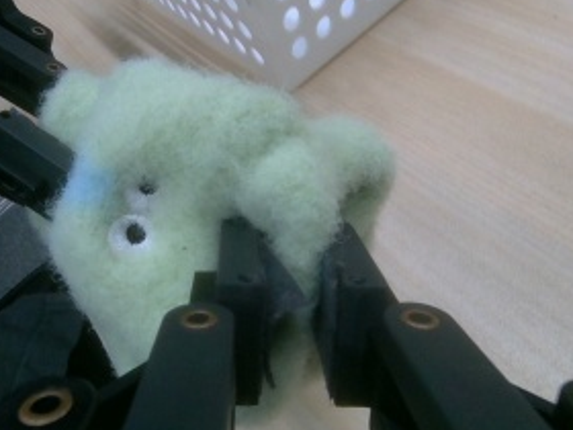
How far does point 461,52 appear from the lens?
20.5cm

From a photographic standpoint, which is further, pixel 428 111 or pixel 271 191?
pixel 428 111

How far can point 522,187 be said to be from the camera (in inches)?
6.54

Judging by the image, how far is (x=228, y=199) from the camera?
0.272 feet

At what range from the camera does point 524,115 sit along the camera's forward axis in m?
0.181

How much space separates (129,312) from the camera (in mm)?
84

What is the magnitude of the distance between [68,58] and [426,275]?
0.938ft

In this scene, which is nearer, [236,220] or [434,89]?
[236,220]

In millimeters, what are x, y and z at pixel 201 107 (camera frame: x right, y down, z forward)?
(-16, -20, 83)

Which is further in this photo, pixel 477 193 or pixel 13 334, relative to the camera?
pixel 13 334

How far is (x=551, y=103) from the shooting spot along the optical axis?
18.0 cm

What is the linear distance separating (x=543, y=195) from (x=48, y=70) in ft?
0.579

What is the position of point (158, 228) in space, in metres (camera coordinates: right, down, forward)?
(-0.025, 0.003, 0.084)

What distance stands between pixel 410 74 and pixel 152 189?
0.157m

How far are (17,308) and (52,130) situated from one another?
224 mm

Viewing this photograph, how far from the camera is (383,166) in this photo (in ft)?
0.309

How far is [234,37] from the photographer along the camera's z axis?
21.7cm
